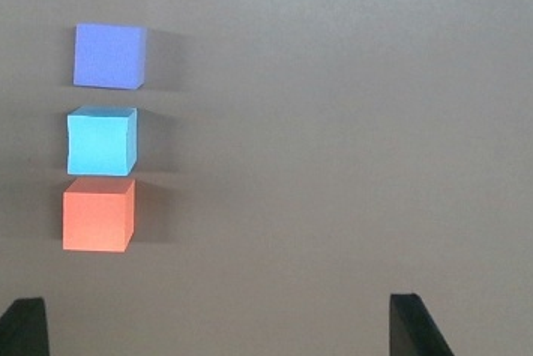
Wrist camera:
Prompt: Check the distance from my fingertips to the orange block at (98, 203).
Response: The orange block at (98, 203) is located 44.3 cm from the end effector's fingertips.

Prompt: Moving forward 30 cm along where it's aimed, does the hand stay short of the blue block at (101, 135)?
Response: yes

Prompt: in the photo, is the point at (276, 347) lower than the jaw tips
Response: Yes.

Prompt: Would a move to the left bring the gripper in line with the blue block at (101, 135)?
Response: yes

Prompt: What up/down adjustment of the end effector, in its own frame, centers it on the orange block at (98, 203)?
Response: The up/down move of the end effector in its own frame that lines it up with the orange block at (98, 203) is 9.7 cm down.

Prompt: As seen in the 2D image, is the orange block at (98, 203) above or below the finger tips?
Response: In the 2D image, the orange block at (98, 203) is above the finger tips.

